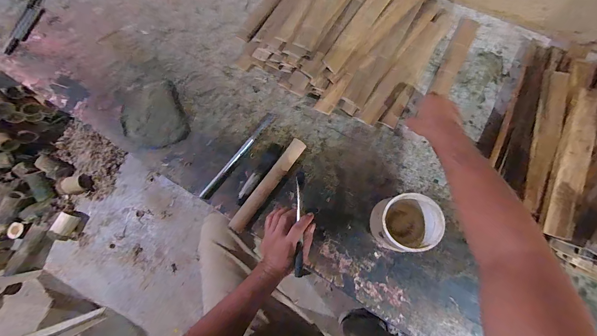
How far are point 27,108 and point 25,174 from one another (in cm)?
26.8

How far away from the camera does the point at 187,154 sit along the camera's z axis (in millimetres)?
595

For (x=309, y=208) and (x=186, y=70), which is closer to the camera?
(x=309, y=208)

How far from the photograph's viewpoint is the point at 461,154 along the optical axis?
1.326ft

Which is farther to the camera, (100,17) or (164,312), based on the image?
(164,312)

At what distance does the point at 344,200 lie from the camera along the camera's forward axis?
54.9 cm

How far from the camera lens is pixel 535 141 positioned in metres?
0.50

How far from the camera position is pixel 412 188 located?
547 mm

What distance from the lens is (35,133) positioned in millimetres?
1088

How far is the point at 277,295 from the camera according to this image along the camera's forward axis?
571 millimetres

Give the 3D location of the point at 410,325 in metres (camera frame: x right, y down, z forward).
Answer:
(0.207, 0.290, 0.478)

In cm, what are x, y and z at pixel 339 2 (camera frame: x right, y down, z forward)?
(9.0, -35.9, 56.3)

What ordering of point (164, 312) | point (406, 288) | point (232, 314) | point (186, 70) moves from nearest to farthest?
point (232, 314) < point (406, 288) < point (186, 70) < point (164, 312)

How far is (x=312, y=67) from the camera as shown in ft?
1.83

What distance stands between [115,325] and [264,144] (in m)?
0.99

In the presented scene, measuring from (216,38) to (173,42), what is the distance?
0.380 ft

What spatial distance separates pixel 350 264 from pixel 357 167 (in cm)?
20.1

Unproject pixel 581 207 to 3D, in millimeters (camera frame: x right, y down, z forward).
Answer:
(464, 64, 424)

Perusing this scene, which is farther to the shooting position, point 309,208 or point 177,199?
point 177,199

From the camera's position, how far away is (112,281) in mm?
1028

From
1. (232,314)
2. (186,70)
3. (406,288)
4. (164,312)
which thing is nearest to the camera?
(232,314)

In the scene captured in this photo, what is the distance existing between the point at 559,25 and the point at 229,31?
77.9 cm

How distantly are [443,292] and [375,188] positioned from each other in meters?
0.23
